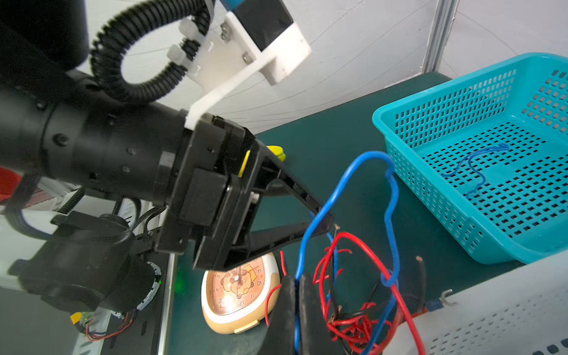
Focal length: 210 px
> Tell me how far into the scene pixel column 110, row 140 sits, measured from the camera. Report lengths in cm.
approximately 10.5 cm
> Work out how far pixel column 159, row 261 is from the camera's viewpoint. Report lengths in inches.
approximately 14.4 in
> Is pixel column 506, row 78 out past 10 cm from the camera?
yep
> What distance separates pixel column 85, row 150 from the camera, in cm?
approximately 10.2 cm
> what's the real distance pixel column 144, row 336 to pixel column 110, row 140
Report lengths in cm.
approximately 30.4 cm
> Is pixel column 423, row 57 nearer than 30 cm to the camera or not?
nope
